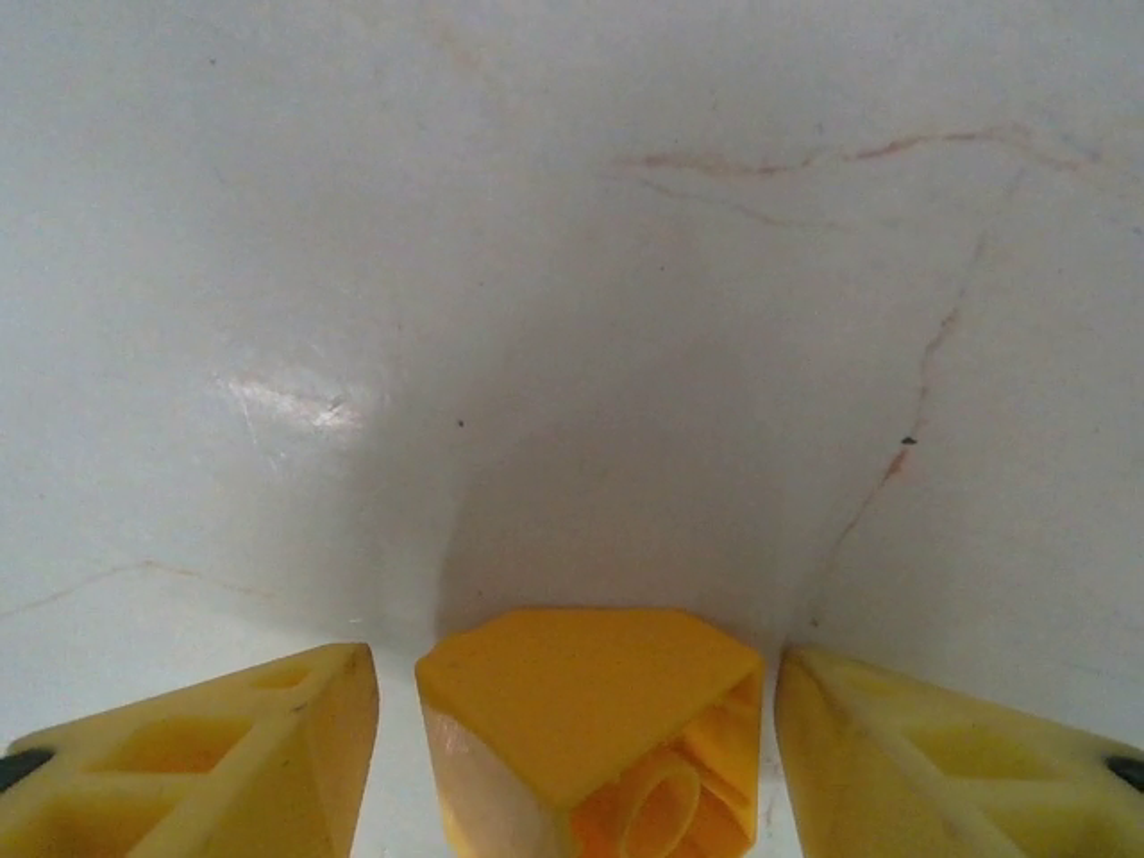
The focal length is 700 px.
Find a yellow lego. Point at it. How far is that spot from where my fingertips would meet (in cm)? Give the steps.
Where the fingertips would meet: at (578, 680), depth ≈ 9.4 cm
Yellow lego: at (594, 733), depth ≈ 7.2 cm
Forward = object depth - fingertip depth = 7.2 - 9.4 = -2.2 cm
Right of the fingertips ≈ 0.1 cm
Down from the fingertips ≈ -0.2 cm
Distance = √(forward² + right² + down²) = √((-2.2)² + 0.1² + (-0.2)²) = 2.2 cm
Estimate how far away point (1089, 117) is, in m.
0.07
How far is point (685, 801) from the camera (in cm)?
8.3
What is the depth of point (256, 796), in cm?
6.1
